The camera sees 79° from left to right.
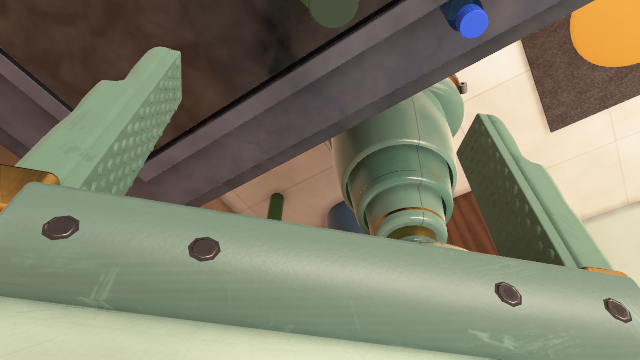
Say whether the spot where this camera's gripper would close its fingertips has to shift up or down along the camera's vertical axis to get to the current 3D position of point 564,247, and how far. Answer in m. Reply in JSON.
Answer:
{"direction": "down", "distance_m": 0.045}

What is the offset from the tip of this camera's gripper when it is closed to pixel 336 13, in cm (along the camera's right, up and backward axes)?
(0.7, 7.8, -10.1)

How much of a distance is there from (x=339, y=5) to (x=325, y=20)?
0.042ft

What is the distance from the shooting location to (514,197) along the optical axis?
0.389 ft

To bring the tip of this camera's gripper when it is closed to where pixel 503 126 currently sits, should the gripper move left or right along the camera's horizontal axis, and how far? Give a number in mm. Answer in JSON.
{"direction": "right", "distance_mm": 64}

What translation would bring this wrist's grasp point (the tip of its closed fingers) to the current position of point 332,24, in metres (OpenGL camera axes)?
(0.004, 0.073, -0.105)

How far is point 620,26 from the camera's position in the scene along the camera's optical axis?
1275mm

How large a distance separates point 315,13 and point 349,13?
0.071 ft

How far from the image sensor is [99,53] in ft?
1.487

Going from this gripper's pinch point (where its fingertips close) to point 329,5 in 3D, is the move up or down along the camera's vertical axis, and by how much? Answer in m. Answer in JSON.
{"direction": "up", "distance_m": 0.082}

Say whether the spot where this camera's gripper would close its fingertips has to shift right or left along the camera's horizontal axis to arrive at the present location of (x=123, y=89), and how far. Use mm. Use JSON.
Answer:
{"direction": "left", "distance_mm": 59}

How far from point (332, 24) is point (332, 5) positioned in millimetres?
12

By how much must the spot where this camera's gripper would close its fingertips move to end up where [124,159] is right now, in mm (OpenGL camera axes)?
(-55, -23, 48)

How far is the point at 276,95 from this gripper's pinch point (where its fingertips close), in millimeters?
349

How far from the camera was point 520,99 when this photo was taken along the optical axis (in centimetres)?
147.2

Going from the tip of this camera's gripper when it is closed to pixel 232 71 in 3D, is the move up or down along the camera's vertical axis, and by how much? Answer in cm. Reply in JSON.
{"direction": "up", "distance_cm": 10.0}

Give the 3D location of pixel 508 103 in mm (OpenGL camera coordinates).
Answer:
(714, 290, -1484)

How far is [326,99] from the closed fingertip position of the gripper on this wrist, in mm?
375

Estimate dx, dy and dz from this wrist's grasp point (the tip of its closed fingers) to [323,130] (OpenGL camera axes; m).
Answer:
(0.001, 0.044, -0.420)

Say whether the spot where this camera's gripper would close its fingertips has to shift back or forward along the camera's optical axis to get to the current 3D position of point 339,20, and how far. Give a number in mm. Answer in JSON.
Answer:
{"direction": "forward", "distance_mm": 104}
